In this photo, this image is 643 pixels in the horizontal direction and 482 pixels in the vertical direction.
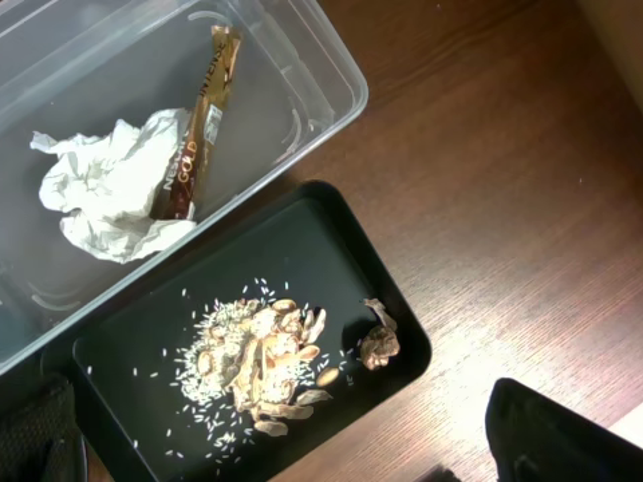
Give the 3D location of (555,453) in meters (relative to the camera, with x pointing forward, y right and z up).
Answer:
(0.076, 0.039, -0.035)

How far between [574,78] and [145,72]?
414 mm

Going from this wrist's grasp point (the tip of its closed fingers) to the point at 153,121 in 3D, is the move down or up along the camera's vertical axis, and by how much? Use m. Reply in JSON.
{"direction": "up", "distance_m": 0.127}

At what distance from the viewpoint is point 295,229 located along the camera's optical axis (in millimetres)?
388

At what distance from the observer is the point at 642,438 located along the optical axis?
0.46 m

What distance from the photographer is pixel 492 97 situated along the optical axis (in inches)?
17.18

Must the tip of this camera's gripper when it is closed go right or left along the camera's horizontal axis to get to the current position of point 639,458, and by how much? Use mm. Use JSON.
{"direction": "right", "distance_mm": 54}

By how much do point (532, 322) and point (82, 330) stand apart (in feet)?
1.36

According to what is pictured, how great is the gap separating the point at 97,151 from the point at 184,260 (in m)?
0.12

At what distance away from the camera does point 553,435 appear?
0.08 meters

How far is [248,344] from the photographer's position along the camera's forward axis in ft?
1.22

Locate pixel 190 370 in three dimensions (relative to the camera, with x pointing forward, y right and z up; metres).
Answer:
(0.367, -0.113, -0.112)

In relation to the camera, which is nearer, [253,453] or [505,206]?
[253,453]

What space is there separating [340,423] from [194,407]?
12.8 centimetres

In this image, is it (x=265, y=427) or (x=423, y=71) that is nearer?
(x=265, y=427)

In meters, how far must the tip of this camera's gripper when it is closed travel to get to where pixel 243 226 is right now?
0.29

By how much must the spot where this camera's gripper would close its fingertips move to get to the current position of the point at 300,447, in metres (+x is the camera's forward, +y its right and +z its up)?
(0.283, -0.009, -0.145)

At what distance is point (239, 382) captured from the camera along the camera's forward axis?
0.37 meters

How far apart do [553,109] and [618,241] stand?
0.15m

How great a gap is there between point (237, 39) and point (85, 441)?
1.168ft

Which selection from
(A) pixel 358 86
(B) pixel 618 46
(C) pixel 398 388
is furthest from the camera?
(B) pixel 618 46

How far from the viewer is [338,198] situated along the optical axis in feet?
1.19

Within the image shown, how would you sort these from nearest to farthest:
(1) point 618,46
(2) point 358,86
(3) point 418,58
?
(2) point 358,86 → (3) point 418,58 → (1) point 618,46

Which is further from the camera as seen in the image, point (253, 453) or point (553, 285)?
point (553, 285)

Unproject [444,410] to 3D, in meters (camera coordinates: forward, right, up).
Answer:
(0.419, 0.113, -0.159)

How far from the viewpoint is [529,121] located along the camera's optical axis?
0.44 m

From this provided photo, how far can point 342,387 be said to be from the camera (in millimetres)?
392
